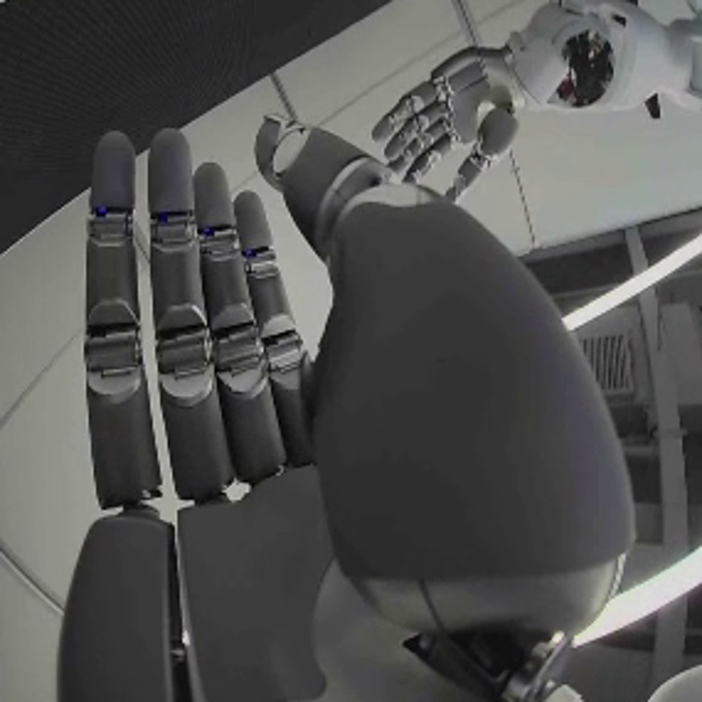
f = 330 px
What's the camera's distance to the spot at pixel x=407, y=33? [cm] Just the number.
124

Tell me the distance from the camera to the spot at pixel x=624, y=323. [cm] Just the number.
219

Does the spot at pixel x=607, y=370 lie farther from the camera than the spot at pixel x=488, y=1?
yes

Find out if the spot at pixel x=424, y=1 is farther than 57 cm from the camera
yes

